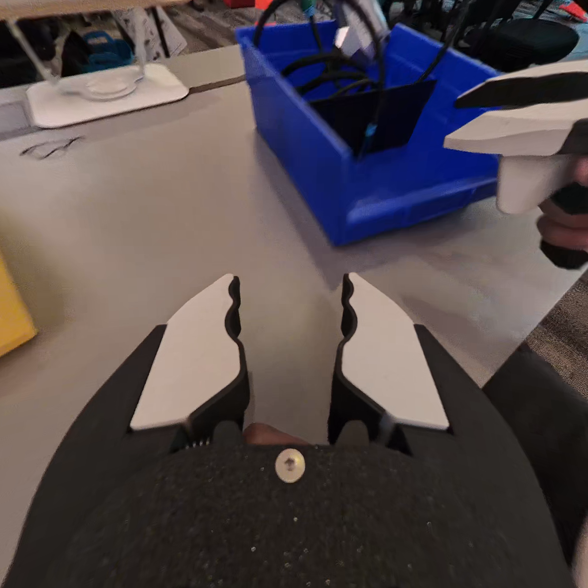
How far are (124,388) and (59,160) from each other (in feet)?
1.343

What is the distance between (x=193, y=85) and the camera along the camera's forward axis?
0.444 m

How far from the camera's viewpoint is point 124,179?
0.304 metres

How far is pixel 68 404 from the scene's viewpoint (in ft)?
0.571

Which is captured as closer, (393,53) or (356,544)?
(356,544)

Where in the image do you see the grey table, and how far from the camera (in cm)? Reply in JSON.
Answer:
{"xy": [159, 222], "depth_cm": 26.8}

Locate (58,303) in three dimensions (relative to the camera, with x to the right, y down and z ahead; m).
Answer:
(-0.204, 0.009, 0.214)

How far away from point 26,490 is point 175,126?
431 mm

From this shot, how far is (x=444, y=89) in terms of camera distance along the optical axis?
0.936 feet

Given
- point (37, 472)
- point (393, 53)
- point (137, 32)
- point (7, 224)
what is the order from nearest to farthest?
point (37, 472) < point (7, 224) < point (393, 53) < point (137, 32)

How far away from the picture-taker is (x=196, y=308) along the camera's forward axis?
0.099m

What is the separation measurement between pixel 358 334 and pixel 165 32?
2551 millimetres

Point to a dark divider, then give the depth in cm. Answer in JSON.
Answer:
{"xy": [391, 117], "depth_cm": 30.1}

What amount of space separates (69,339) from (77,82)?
19.27 inches

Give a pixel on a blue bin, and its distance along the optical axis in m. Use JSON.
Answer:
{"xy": [318, 152], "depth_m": 0.206}

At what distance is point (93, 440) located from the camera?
0.057 m

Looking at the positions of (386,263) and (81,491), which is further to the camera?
(386,263)

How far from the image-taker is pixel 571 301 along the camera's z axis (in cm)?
103.5

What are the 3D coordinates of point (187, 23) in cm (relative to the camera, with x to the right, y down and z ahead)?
(-118.1, -299.8, 273.7)

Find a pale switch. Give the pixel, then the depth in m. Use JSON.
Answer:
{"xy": [353, 38], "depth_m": 0.293}

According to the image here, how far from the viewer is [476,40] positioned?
1373mm
